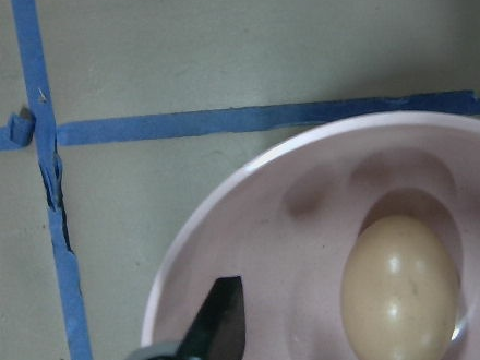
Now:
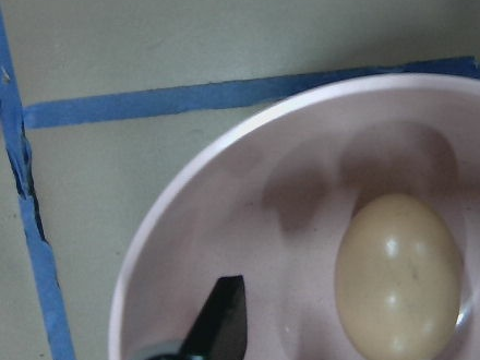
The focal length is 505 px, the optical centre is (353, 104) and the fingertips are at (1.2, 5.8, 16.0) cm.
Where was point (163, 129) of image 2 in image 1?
[185, 149]
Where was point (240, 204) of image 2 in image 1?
[257, 222]
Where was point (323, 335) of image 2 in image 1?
[329, 346]
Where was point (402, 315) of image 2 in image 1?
[402, 327]
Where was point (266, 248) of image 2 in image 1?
[278, 262]
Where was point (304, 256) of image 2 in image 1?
[313, 271]
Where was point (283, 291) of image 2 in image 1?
[292, 303]
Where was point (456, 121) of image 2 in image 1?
[456, 151]
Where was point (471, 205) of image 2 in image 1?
[469, 228]
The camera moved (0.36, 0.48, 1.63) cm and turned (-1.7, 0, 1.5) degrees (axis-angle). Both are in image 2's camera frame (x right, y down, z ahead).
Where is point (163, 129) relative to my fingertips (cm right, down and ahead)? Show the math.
Same point in image 1: (185, 149)
Lens distortion: small
With the camera's turn undone = (185, 149) rotated by (1.7, 0, -1.5) degrees = (186, 138)
Shift in x = 186 − 163 = 23 px
Pixels from centre = 186 − 353 = -167 px
Depth = (focal length × move right − pixels from centre × move ahead) / shift = (505 × 0.36 − (-167) × 1.63) / 23 = (181.8 − (-272.21)) / 23 = 454.01 / 23 = 19.7 cm
Right of the camera = (x − centre x) × depth / focal length = (163 − 353) × 19.7 / 505 = -7.4 cm
Down from the camera = (y − centre y) × depth / focal length = (129 − 104) × 19.7 / 505 = 1.0 cm
Offset = (right, down, depth) − fingertips = (-7.4, 1.0, 19.7) − (1.2, 5.8, 16.0) = (-8.6, -4.8, 3.7) cm
Between the fingers? no
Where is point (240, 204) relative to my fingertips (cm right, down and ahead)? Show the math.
Same point in image 1: (257, 222)
Lens distortion: small
With the camera's turn undone = (257, 222) rotated by (1.7, 0, -1.5) degrees = (261, 209)
Shift in x = 261 − 240 = 21 px
Pixels from centre = 261 − 353 = -92 px
Depth = (focal length × move right − pixels from centre × move ahead) / shift = (505 × 0.36 − (-92) × 1.63) / 21 = (181.8 − (-149.96)) / 21 = 331.76 / 21 = 15.8 cm
Right of the camera = (x − centre x) × depth / focal length = (240 − 353) × 15.8 / 505 = -3.5 cm
Down from the camera = (y − centre y) × depth / focal length = (204 − 104) × 15.8 / 505 = 3.1 cm
Offset = (right, down, depth) − fingertips = (-3.5, 3.1, 15.8) − (1.2, 5.8, 16.0) = (-4.7, -2.7, -0.2) cm
Between the fingers? no
